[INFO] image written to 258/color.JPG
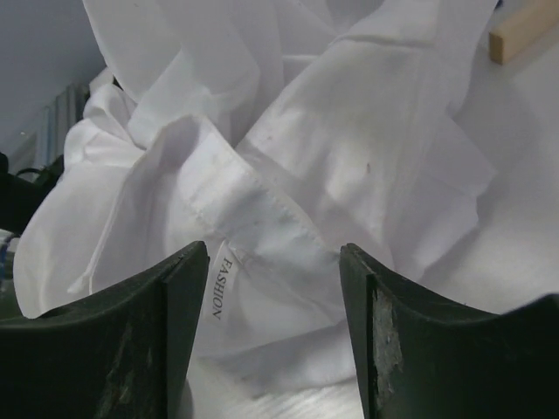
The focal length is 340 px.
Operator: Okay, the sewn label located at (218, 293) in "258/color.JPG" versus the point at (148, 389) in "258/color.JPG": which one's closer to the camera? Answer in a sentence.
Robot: Depth-wise, of the sewn label located at (218, 293) in "258/color.JPG" and the point at (148, 389) in "258/color.JPG", the nearer is the point at (148, 389) in "258/color.JPG".
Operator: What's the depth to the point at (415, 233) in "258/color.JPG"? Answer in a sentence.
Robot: The estimated depth of the point at (415, 233) in "258/color.JPG" from the camera is 210 millimetres.
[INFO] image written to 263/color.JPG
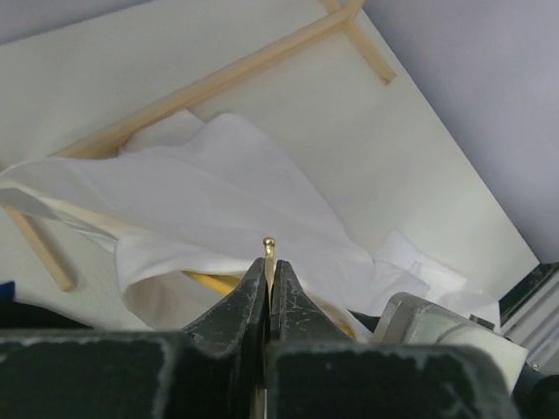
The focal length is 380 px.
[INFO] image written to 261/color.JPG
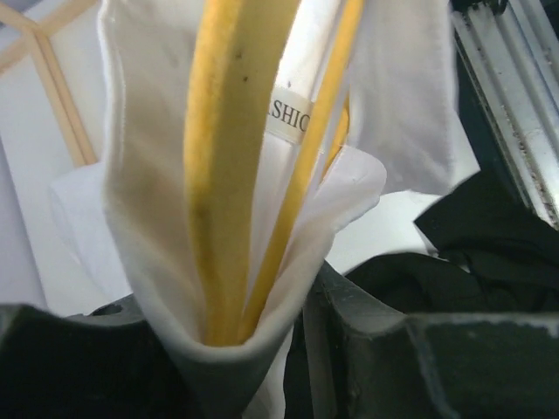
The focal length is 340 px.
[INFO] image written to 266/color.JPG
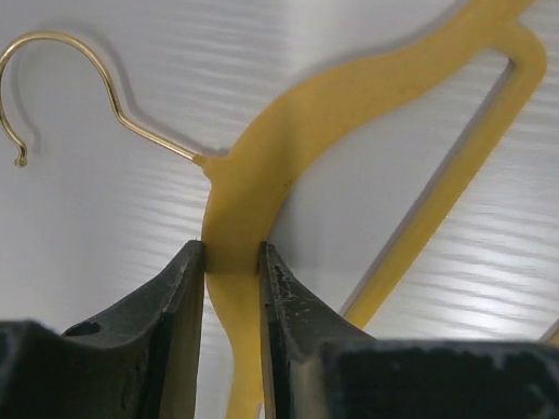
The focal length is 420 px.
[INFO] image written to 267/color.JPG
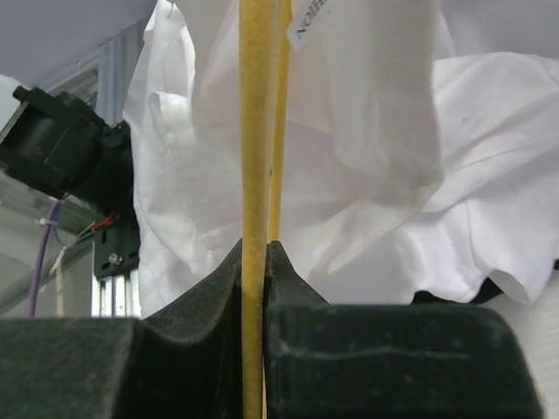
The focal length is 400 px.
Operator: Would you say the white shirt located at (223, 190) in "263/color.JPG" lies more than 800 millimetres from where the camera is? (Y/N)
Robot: N
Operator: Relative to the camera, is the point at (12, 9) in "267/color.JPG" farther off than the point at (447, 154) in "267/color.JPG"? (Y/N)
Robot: Y
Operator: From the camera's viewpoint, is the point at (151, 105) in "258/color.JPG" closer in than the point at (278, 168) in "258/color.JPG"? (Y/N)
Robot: N
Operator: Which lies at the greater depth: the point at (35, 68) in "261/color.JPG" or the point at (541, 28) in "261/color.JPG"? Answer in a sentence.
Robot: From the camera's viewpoint, the farther of the point at (35, 68) in "261/color.JPG" and the point at (541, 28) in "261/color.JPG" is the point at (35, 68) in "261/color.JPG".
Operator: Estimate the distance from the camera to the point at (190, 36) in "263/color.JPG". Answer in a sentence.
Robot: The point at (190, 36) in "263/color.JPG" appears at a camera distance of 614 millimetres.
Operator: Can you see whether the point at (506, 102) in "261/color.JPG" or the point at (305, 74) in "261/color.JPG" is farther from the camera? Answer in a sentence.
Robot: Of the two, the point at (506, 102) in "261/color.JPG" and the point at (305, 74) in "261/color.JPG", the farther is the point at (506, 102) in "261/color.JPG".
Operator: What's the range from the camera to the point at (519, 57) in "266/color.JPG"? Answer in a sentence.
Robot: The estimated depth of the point at (519, 57) in "266/color.JPG" from the camera is 119 millimetres.
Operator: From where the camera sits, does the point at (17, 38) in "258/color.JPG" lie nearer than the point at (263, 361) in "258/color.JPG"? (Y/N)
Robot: N
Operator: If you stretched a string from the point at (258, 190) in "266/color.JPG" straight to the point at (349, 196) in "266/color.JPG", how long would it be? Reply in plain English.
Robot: Straight-line distance, the point at (258, 190) in "266/color.JPG" to the point at (349, 196) in "266/color.JPG": 30 millimetres.
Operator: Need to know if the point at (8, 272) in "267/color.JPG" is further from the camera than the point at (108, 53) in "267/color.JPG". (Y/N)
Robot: Y
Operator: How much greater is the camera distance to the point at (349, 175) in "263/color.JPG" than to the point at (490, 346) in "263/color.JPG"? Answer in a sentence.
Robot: The camera's distance to the point at (349, 175) in "263/color.JPG" is greater than its distance to the point at (490, 346) in "263/color.JPG" by 479 millimetres.
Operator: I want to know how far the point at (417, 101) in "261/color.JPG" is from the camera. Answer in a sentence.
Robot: The camera sees the point at (417, 101) in "261/color.JPG" at a depth of 127 millimetres.
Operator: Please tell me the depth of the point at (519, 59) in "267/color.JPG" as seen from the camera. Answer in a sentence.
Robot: Seen from the camera, the point at (519, 59) in "267/color.JPG" lies at a depth of 226 millimetres.
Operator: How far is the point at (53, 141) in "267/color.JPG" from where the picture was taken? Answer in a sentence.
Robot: Looking through the camera, the point at (53, 141) in "267/color.JPG" is about 336 millimetres away.
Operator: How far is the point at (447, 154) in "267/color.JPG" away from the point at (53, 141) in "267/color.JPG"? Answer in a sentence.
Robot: The segment joining the point at (447, 154) in "267/color.JPG" and the point at (53, 141) in "267/color.JPG" has a length of 308 millimetres.
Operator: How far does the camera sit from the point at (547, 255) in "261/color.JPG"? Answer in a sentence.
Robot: The range from the camera to the point at (547, 255) in "261/color.JPG" is 379 millimetres.
